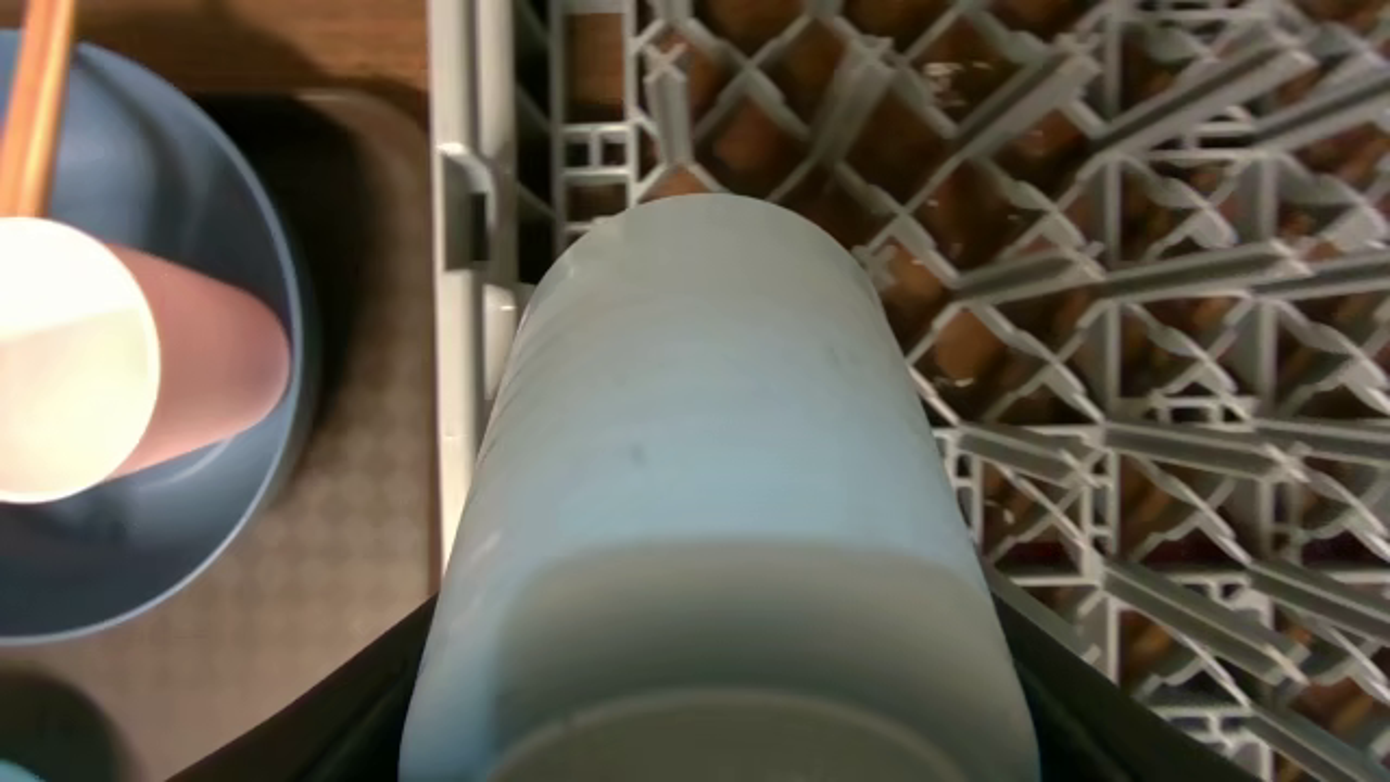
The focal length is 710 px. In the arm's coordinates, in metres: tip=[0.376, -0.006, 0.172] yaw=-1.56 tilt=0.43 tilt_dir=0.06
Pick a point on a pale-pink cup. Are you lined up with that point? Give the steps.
Pale-pink cup: pixel (142, 348)
Going straight down, the gripper lands at: (699, 483)
Offset right in the image ≈ -0.152 m
Offset up in the image ≈ 0.045 m
Image right, in the arm's axes = (cos(yaw), sin(yaw)) = (cos(-1.56), sin(-1.56)) = (0.011, -1.000)
Image up, in the arm's axes = (-sin(yaw), cos(yaw)) = (1.000, 0.011)
Move = offset right * image right + offset up * image up = -0.152 * (0.011, -1.000) + 0.045 * (1.000, 0.011) = (0.043, 0.152) m
Target = tip + move = (0.376, -0.006) + (0.043, 0.152) = (0.419, 0.146) m
Length of the move = sqrt(0.043^2 + 0.152^2) = 0.158 m
Lined up (within 0.02 m)? 0.158 >= 0.02, so no
